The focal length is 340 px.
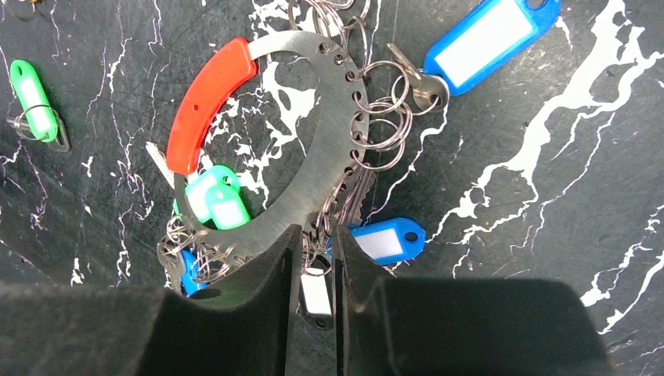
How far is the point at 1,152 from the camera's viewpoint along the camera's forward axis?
237 mm

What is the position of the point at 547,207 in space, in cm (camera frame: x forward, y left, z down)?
(13.6, -8.7, 0.6)

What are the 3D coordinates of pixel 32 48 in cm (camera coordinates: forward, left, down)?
(19.3, 17.2, -8.2)

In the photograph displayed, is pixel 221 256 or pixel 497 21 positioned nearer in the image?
pixel 497 21

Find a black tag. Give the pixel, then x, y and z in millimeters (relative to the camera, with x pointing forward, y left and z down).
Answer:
(315, 294), at (185, 9, 56)

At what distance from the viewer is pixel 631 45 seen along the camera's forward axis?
0.360 feet

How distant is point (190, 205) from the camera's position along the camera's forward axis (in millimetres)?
189

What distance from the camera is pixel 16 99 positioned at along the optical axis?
212 mm

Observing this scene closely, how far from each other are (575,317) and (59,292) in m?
0.050

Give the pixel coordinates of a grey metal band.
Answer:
(329, 157)

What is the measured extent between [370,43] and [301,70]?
3.2 centimetres

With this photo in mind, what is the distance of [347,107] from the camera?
0.472 feet

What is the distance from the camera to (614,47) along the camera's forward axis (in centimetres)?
11.1

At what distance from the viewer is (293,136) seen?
6.31 inches

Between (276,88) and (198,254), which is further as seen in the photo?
(198,254)

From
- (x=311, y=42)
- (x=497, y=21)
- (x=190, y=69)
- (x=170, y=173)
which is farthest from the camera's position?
(x=170, y=173)

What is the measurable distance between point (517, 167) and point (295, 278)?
0.101m

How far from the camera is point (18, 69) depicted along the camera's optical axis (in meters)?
0.200

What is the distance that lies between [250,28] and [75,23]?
10.5cm
